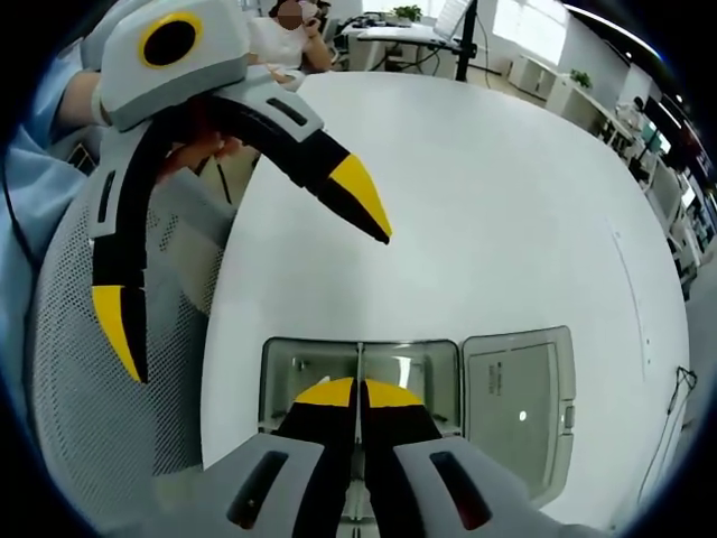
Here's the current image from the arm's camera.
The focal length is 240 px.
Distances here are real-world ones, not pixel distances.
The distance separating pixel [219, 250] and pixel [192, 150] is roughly 13.3cm.
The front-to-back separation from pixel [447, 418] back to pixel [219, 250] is 9.8cm.
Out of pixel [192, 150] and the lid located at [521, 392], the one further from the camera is the lid located at [521, 392].
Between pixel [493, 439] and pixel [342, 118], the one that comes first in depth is pixel [493, 439].
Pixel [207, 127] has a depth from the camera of 10.1cm.
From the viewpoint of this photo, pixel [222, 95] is 8.2cm away.
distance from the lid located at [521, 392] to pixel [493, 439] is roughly 4.0cm
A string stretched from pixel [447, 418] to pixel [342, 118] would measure 39.3cm.
